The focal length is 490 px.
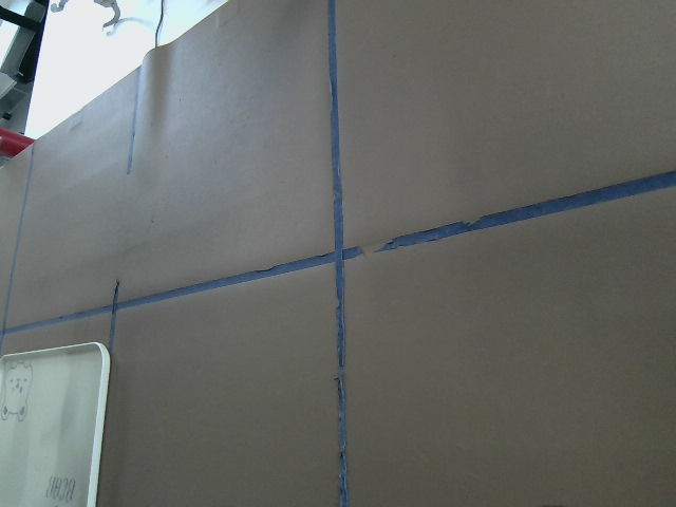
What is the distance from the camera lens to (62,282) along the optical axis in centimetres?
80.5

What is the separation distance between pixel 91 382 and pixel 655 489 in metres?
0.664

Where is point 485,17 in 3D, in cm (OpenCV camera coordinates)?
(12.5, -20.0, 41.6)

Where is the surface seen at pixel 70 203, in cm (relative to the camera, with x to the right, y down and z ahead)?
(-47.1, -8.5, 85.4)

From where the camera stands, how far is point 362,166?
18.30 inches

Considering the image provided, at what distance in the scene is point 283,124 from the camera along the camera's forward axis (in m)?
0.548

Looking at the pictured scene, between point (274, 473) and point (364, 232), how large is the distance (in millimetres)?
238

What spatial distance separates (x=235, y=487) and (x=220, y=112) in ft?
1.445

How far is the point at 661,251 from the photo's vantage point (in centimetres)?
30.3

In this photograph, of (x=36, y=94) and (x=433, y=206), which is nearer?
(x=433, y=206)

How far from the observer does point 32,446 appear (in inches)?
29.47

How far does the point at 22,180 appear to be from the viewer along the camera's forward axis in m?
1.027

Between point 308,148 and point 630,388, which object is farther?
point 308,148

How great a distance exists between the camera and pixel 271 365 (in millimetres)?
482

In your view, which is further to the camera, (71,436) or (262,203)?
(71,436)

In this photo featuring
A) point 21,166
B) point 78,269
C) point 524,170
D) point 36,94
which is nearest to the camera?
point 524,170

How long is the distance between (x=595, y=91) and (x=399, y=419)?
28.4cm

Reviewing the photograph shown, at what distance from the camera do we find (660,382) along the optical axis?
11.39 inches

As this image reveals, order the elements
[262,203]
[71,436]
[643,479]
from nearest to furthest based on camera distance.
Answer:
[643,479], [262,203], [71,436]

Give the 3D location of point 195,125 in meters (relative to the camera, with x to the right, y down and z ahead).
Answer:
(-0.193, -0.171, 0.659)

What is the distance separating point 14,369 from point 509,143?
0.889 meters

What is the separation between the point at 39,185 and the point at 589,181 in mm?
991

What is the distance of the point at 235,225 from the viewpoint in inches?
22.14
